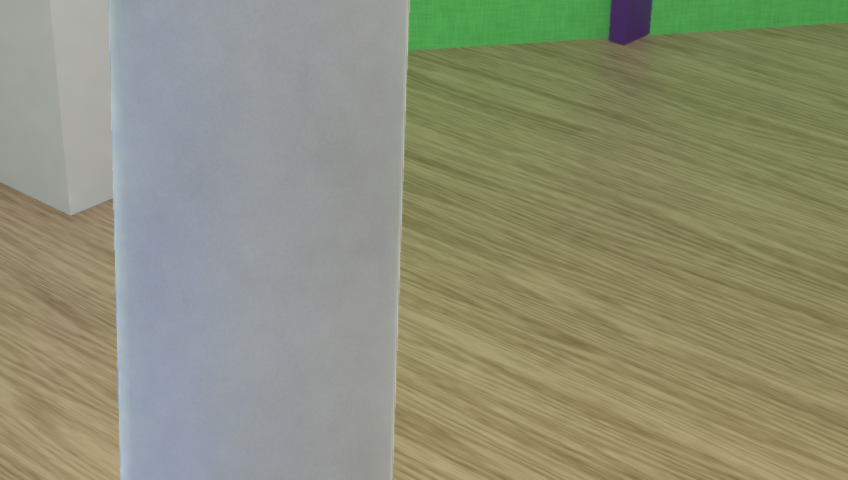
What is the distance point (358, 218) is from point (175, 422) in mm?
75

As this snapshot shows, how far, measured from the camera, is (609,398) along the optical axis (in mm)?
2424

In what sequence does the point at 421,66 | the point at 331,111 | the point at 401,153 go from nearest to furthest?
the point at 331,111 < the point at 401,153 < the point at 421,66

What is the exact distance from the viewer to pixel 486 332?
2592 mm

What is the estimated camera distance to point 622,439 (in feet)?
7.639

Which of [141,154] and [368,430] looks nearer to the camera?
[141,154]

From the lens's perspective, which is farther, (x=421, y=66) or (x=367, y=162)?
(x=421, y=66)

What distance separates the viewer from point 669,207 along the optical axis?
300.7cm

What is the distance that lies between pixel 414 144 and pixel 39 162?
2.446 ft

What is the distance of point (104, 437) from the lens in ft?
7.596

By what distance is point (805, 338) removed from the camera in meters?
2.589

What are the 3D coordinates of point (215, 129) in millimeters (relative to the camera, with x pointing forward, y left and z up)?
(405, 52, 28)

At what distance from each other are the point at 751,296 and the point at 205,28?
239.3 centimetres

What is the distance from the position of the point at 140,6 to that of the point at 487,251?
2442 millimetres

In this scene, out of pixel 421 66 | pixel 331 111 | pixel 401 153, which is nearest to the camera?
pixel 331 111

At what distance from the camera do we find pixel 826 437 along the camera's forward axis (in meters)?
2.340

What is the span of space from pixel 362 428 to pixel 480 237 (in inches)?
96.23

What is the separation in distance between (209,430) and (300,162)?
7.9 cm

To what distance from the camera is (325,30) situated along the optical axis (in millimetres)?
401

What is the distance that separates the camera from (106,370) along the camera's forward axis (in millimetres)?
2475

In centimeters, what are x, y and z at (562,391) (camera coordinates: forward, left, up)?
(244.0, -20.8, -22.8)

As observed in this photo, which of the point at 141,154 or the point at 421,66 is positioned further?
the point at 421,66

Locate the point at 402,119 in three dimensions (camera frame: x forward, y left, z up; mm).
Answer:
(439, 6, 33)
